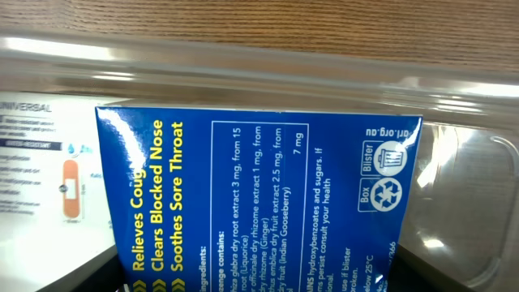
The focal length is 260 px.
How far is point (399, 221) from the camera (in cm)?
6.9
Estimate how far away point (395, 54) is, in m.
0.15
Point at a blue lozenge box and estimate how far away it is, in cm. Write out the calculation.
Location: (259, 195)
Edges: (108, 199), (407, 199)
Size in the image = 407 - 108 = 299 px
Actual size ≈ 7.6 cm
Depth = focal length × actual size / size in the image = 260 × 7.6 / 299 = 6.6 cm
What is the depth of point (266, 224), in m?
0.07
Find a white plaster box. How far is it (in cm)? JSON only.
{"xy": [40, 162], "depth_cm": 9.8}
